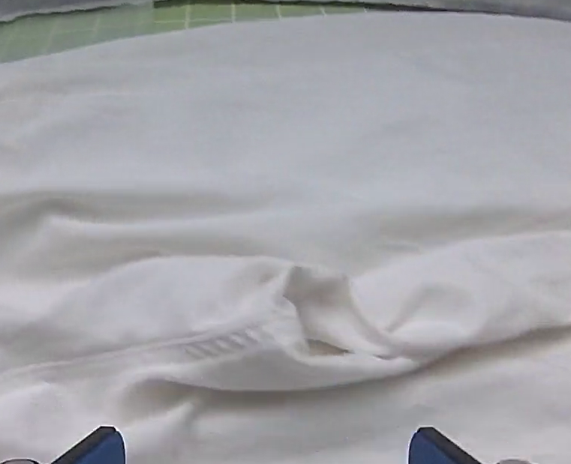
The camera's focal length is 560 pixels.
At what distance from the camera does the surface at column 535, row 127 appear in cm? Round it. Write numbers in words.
thirty-five centimetres

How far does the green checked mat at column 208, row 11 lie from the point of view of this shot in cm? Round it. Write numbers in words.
forty-five centimetres

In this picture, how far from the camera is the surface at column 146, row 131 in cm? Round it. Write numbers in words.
thirty-one centimetres

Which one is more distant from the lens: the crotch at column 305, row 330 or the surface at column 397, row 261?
the surface at column 397, row 261

